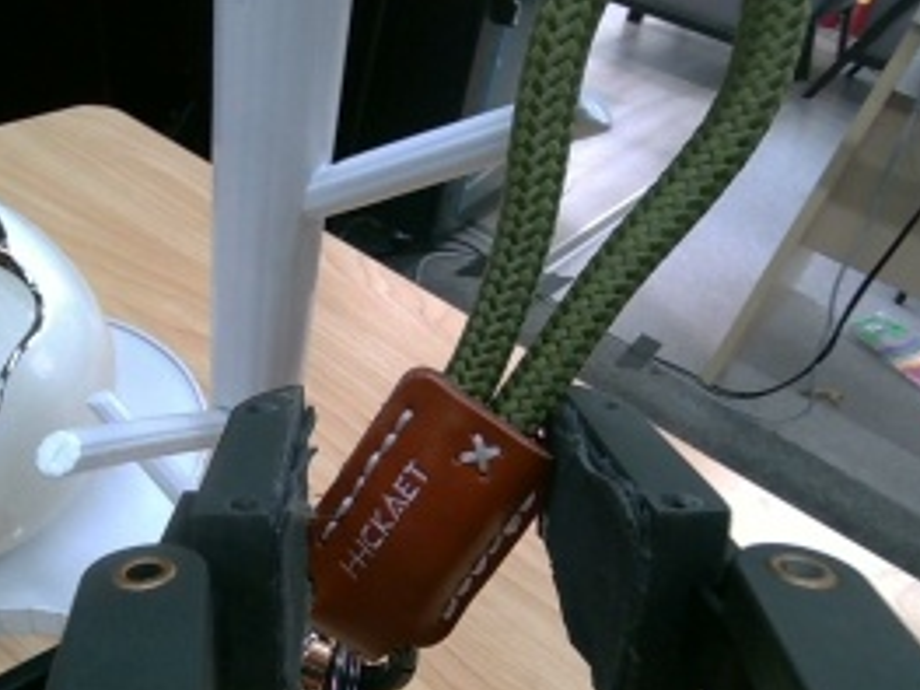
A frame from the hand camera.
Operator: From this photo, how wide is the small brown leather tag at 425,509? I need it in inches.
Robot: approx. 0.9 inches
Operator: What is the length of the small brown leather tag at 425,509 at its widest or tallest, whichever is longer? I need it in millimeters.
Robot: approx. 34 millimeters
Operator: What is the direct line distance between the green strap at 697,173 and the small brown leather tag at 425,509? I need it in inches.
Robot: approx. 1.9 inches
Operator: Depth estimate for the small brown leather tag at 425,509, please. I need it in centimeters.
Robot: approx. 8.9 centimeters
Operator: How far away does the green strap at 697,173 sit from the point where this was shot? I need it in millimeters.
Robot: approx. 82 millimeters
